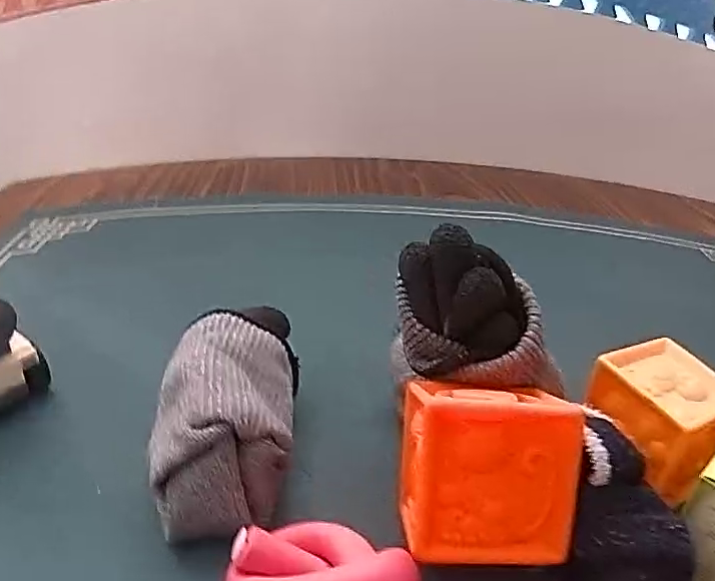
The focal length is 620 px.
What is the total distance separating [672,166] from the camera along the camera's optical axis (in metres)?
0.777

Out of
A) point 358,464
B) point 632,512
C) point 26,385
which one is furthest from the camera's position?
point 26,385

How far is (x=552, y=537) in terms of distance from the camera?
0.592ft

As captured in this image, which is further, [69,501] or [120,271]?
[120,271]

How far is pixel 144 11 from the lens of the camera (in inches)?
26.56

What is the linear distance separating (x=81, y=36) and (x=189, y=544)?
2.258 ft

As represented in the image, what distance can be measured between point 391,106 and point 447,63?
0.090m

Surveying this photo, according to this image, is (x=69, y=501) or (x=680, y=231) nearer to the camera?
(x=69, y=501)

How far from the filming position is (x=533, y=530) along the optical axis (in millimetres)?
181

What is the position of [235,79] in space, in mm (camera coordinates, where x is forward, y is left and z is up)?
(719, 138, 265)

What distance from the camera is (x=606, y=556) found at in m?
0.171

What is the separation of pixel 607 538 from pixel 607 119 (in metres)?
0.706

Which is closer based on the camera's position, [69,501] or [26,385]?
[69,501]

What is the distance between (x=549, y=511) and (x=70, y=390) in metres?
0.243

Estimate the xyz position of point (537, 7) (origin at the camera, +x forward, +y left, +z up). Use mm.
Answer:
(700, -227, 369)

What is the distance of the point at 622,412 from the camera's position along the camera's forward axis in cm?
23.7

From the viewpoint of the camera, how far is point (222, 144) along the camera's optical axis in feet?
2.455

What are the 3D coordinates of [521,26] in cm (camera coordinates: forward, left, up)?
(70.9, -20.6, 34.2)

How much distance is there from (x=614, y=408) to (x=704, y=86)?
2.322 feet

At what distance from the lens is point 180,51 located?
0.698 m

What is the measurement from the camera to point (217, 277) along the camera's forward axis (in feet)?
1.381

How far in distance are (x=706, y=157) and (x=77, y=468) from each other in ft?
2.831

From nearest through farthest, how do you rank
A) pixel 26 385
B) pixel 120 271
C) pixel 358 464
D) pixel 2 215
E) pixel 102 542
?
pixel 102 542
pixel 358 464
pixel 26 385
pixel 120 271
pixel 2 215
